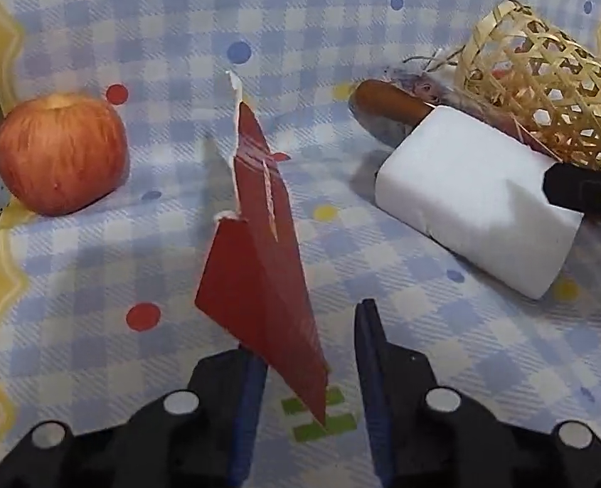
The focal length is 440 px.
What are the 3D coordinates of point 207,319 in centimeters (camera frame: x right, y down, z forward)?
(-4.0, 3.2, 18.2)

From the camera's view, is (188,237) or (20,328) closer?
(20,328)

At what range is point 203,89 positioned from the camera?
0.892 feet

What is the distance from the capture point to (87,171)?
0.219m

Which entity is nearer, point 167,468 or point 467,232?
point 167,468

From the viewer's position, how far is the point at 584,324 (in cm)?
17.8

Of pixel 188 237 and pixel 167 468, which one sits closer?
pixel 167 468

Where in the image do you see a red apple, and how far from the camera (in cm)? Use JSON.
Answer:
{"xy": [63, 151], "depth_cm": 20.5}

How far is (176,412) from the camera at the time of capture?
76 mm

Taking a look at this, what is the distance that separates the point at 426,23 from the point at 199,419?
33.3cm

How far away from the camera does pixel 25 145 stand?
197 mm

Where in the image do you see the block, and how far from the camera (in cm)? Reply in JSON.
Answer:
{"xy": [469, 205], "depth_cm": 19.7}

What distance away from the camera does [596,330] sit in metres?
0.173

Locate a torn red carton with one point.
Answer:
(266, 262)

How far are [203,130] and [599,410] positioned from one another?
0.284 m

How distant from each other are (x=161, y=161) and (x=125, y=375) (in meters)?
0.175

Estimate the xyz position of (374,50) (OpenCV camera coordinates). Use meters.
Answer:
(0.056, -0.146, 0.306)

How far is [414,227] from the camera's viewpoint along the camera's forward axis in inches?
8.83

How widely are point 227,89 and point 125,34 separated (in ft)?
0.258

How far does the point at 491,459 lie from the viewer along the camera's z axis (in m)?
0.062
